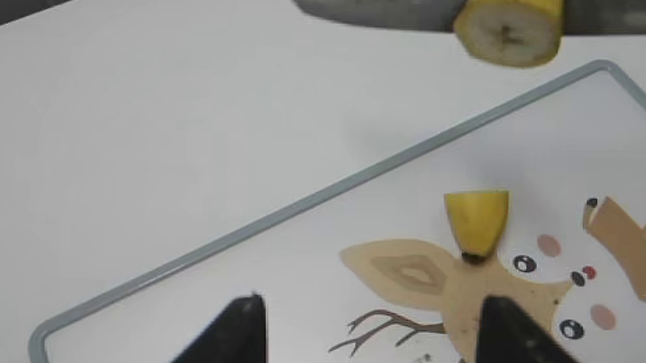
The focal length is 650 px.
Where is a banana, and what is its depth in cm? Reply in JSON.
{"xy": [508, 25], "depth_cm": 24.0}
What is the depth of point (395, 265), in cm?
33.7
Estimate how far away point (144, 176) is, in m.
0.375
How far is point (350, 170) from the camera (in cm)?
37.1
